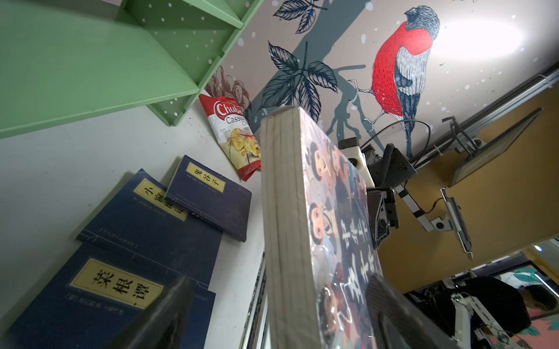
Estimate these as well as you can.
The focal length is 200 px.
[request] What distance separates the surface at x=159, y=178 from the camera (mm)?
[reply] Approximately 376 millimetres.
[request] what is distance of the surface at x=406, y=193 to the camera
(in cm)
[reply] 79.5 centimetres.
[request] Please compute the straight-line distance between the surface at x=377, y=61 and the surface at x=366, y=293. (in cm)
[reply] The distance is about 72.1 centimetres.
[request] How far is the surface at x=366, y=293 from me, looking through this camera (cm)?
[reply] The camera is 9.6 centimetres from the surface at x=366, y=293.
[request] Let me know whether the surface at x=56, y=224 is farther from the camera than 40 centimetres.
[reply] no
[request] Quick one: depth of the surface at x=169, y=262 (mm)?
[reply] The surface at x=169, y=262 sits about 296 millimetres away.
